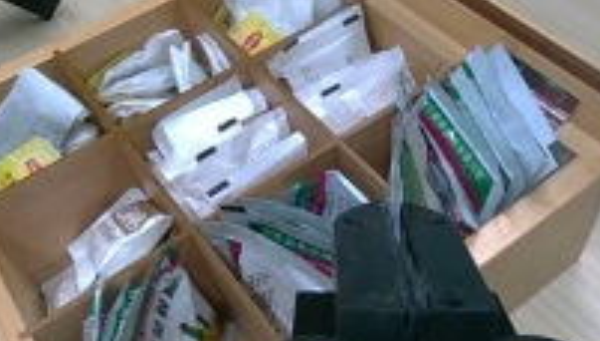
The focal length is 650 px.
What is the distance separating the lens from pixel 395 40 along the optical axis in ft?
1.06

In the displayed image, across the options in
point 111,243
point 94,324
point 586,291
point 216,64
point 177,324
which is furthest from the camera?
point 216,64

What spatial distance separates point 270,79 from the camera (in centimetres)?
29.9

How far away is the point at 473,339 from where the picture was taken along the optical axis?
7.6 cm

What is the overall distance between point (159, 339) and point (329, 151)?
9.9cm

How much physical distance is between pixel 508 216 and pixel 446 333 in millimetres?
171

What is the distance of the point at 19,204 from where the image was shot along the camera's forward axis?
282mm

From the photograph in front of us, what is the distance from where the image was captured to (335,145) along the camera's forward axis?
0.882ft

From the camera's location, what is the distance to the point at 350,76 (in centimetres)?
30.8

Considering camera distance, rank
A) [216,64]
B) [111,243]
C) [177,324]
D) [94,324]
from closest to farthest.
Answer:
[94,324]
[177,324]
[111,243]
[216,64]

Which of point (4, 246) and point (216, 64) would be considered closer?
point (4, 246)

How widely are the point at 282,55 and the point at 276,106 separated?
2.7 centimetres

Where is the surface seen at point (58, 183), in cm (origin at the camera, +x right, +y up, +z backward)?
(-10.5, -0.6, -28.7)

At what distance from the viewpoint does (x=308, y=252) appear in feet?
0.79

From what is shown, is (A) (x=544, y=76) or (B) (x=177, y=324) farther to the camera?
(A) (x=544, y=76)

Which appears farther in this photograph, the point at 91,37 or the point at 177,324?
the point at 91,37

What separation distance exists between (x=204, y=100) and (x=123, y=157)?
45 millimetres

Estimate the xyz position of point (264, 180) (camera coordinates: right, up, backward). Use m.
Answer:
(-0.014, -0.004, -0.260)

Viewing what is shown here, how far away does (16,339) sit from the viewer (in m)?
0.23

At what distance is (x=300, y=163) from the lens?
264 mm

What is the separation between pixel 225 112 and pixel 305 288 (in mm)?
106

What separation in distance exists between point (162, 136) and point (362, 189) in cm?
9.7

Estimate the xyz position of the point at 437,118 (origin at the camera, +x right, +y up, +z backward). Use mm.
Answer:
(57, 21, -267)
